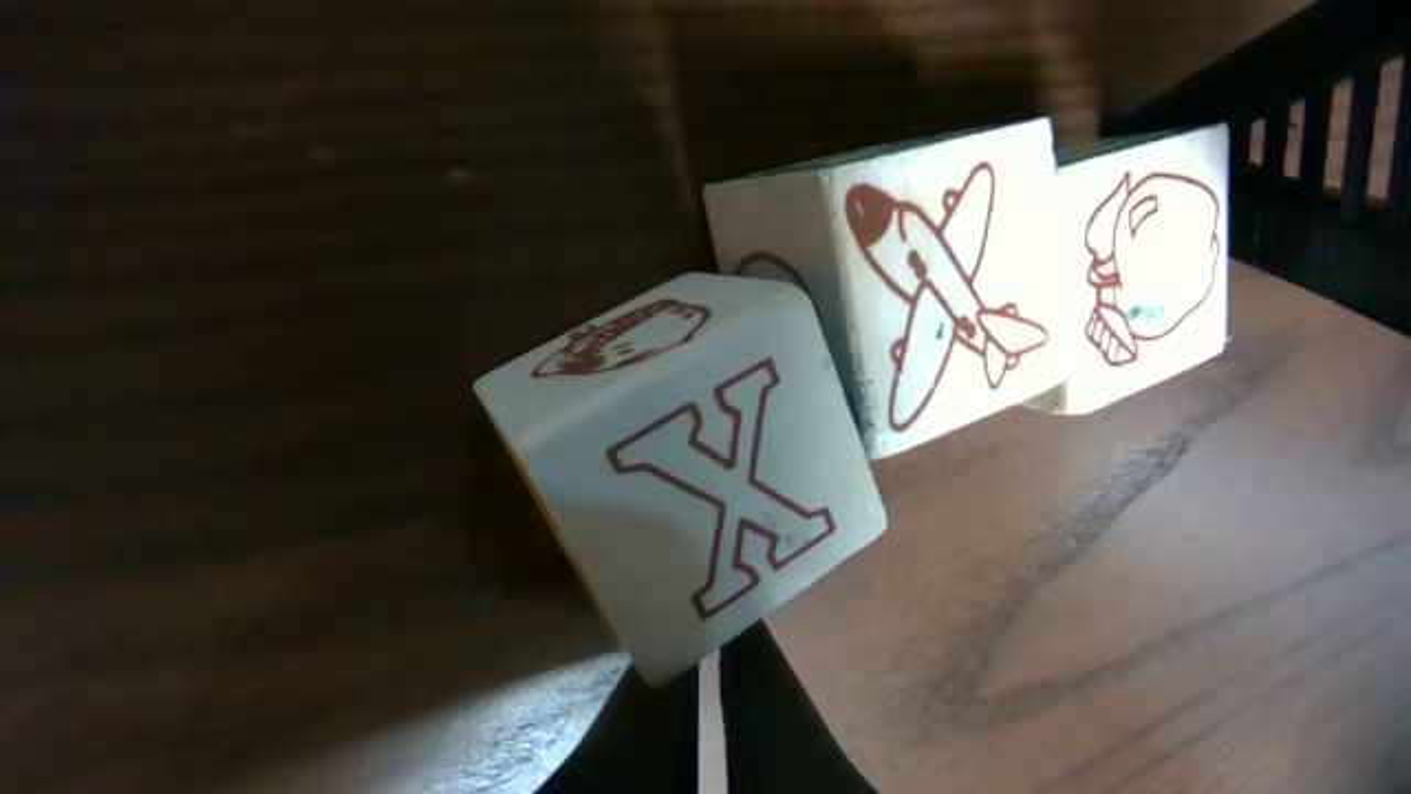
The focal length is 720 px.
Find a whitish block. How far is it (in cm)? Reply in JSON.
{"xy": [673, 420], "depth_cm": 6.7}
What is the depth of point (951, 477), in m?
0.121
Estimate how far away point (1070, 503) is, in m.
0.136
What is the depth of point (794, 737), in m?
0.062
